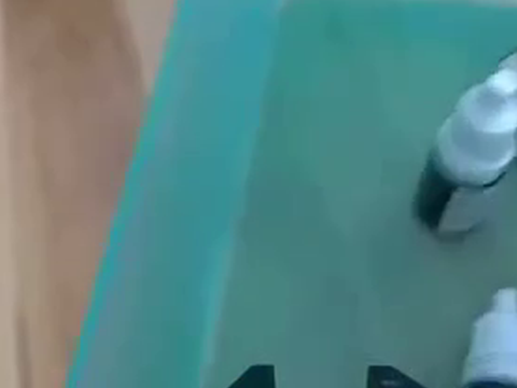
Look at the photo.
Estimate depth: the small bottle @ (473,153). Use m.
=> I'd say 0.14 m.
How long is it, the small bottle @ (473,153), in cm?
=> It comes to about 5 cm.
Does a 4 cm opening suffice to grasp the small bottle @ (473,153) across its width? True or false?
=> True.
